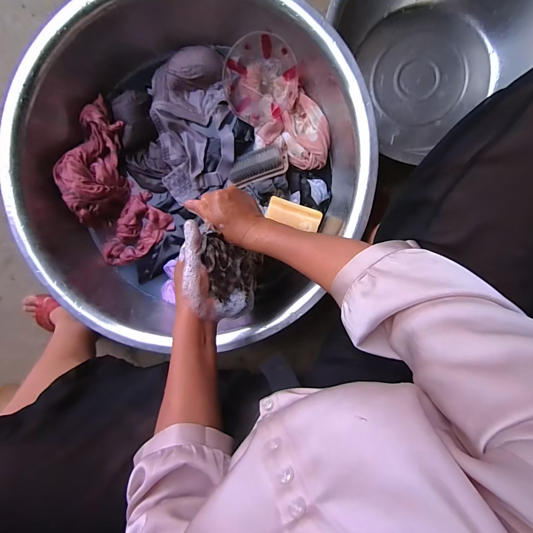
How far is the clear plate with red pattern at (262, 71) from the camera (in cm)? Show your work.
Opposite edges: (260, 31), (260, 126)
True size across the line of sight ≈ 18.6 cm
Apparent size = 126 - 31 = 95 px
Focal length ≈ 300 px
Depth = focal length · true size / apparent size = 300 · 18.6 / 95 = 58.7 cm
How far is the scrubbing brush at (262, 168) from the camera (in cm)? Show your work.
Opposite edges: (228, 175), (287, 156)
True size across the line of sight ≈ 12.1 cm
Apparent size = √((287 - 228)² + (175 - 156)²) = 62 px
Depth = focal length · true size / apparent size = 300 · 12.1 / 62 = 58.5 cm
